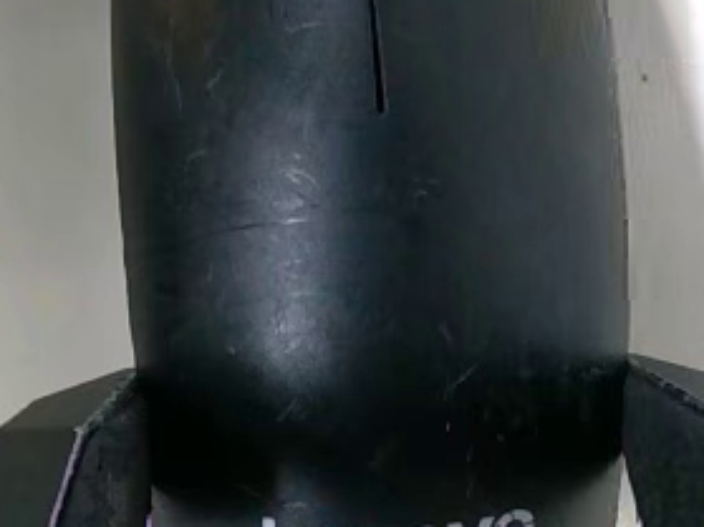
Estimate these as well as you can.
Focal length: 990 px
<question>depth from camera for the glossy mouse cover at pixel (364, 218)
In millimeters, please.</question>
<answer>87mm</answer>
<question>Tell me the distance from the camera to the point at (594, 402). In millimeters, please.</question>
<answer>95mm</answer>
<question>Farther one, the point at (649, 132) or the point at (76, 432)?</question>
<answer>the point at (649, 132)</answer>
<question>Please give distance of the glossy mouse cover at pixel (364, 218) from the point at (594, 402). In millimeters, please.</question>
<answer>29mm</answer>
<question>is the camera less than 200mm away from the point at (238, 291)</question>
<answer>yes</answer>
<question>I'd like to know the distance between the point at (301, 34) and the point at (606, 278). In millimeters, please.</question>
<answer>38mm</answer>
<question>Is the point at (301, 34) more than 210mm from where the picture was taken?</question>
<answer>no</answer>
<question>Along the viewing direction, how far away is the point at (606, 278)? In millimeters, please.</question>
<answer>98mm</answer>
